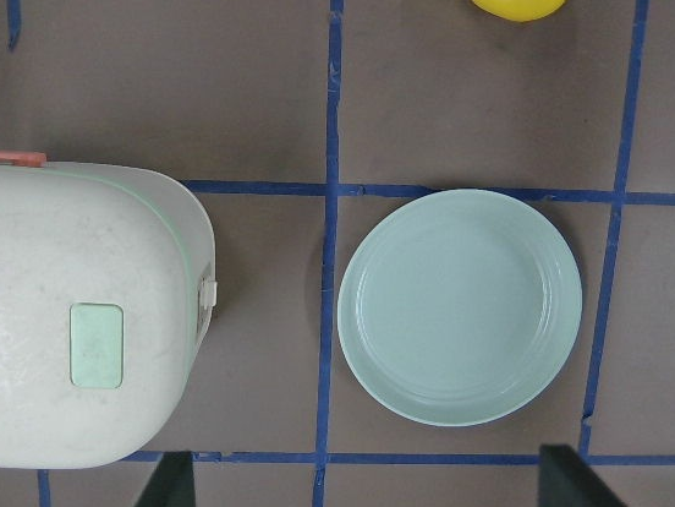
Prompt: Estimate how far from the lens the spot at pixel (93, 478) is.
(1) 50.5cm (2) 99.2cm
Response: 1

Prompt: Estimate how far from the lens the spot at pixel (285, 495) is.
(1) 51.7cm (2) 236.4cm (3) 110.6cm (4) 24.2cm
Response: 1

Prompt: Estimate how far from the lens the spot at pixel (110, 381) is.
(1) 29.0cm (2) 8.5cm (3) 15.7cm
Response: 1

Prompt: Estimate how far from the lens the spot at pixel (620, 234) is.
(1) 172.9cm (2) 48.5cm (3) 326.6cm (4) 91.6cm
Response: 2

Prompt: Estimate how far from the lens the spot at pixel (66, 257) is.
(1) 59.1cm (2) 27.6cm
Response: 2

